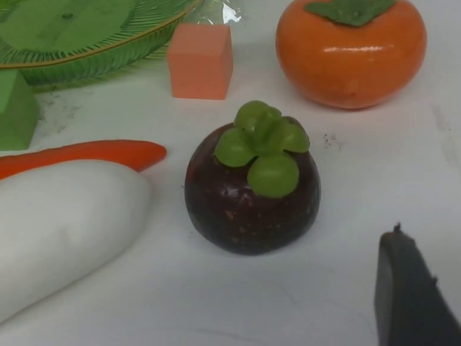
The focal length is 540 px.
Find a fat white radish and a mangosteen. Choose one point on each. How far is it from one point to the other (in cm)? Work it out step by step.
Fat white radish: pixel (1, 246), depth ~ 21.1 cm
Mangosteen: pixel (253, 181), depth ~ 22.2 cm
Offset across the image ~ 10.1 cm
Depth offset = 22.2 - 21.1 = 1.1 cm
Straight-line distance = sqrt(offset across the image**2 + depth offset**2) = sqrt(10.1**2 + 1.1**2) = 10.2 cm
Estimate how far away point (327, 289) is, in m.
0.242
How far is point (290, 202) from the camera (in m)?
0.230
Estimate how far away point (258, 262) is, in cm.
25.4
